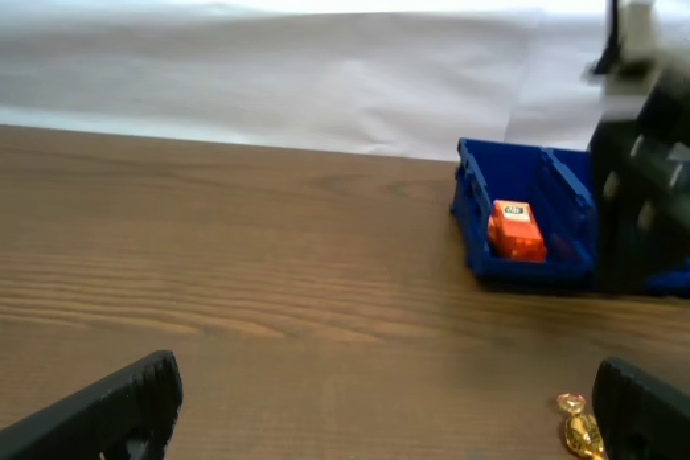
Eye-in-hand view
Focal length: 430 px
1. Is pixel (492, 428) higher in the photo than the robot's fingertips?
no
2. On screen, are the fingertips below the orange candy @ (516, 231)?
yes
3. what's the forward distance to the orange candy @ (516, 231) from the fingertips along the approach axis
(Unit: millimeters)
283 mm
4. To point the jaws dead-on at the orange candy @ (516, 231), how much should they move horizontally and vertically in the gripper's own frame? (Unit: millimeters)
right by 108 mm; down by 108 mm
